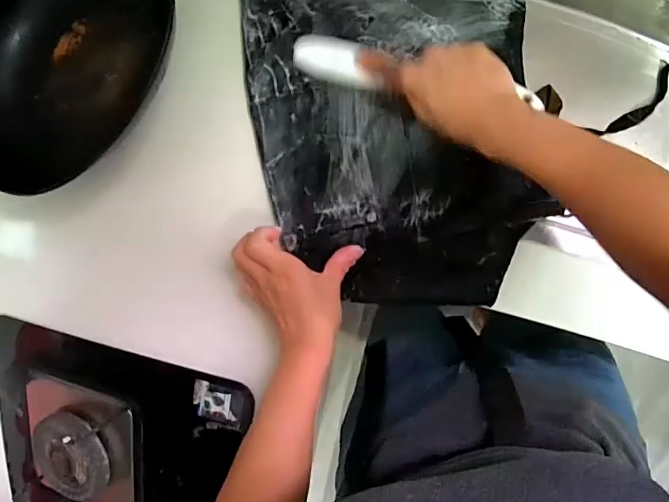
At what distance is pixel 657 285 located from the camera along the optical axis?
0.897 ft

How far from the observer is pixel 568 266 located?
1.479 feet

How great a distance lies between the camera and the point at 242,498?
1.185 feet

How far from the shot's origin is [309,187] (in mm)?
488

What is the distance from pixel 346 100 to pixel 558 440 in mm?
368

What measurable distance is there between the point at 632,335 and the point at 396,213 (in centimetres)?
27.7

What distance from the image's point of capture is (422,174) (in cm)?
46.2

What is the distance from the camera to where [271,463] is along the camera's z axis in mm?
378

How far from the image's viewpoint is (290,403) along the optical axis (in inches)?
15.86

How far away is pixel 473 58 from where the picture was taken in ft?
1.19

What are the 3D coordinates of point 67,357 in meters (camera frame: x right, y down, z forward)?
(-0.558, 0.196, 0.887)

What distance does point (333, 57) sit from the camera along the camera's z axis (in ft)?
1.45

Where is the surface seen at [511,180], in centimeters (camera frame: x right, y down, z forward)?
(16.3, -7.1, 43.3)

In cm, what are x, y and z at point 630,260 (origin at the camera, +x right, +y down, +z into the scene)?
(19.8, -0.3, 28.5)

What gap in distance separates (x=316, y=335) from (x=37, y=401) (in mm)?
438
